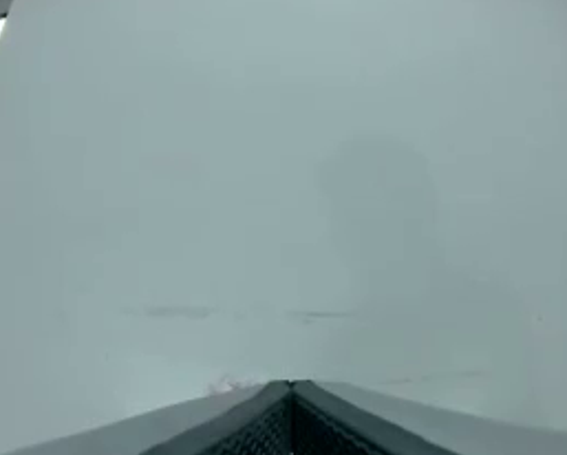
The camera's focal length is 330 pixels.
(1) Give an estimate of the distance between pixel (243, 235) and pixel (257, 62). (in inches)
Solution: 17.2 in
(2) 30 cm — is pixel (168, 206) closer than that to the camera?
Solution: No
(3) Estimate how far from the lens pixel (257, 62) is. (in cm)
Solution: 78.4 cm
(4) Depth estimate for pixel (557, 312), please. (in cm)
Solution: 71.7 cm
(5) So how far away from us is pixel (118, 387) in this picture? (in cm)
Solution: 68.2 cm
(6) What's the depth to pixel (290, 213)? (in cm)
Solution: 73.7 cm
